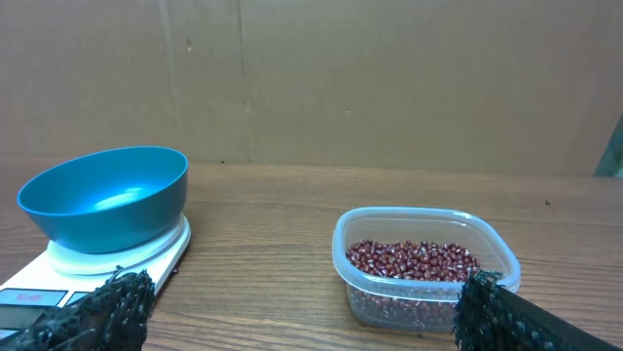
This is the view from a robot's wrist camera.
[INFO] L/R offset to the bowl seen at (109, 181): left by 26.8 centimetres
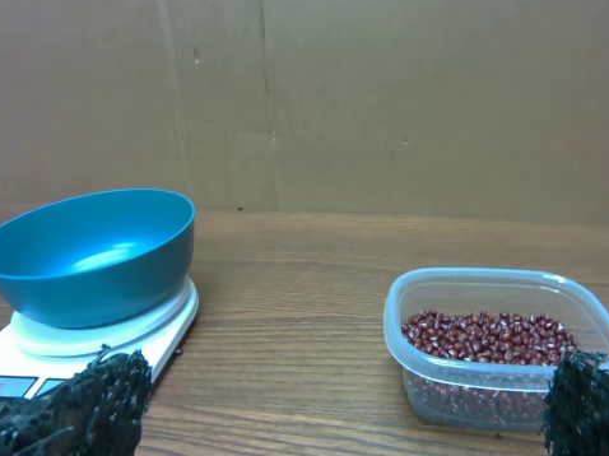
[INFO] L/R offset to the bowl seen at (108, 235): left by 25.5 centimetres
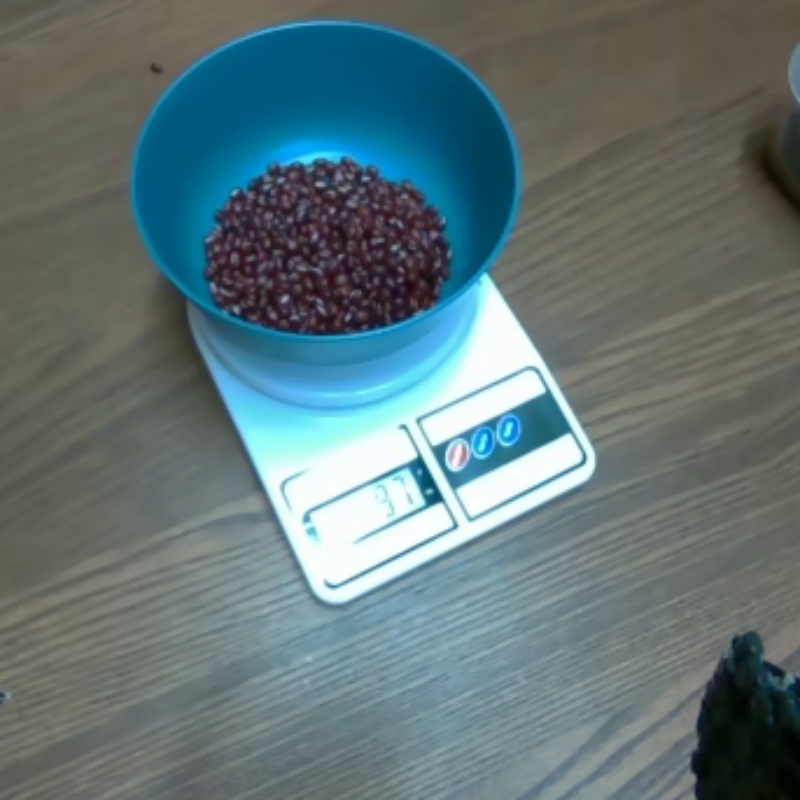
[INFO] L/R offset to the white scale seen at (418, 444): right by 3.0 centimetres
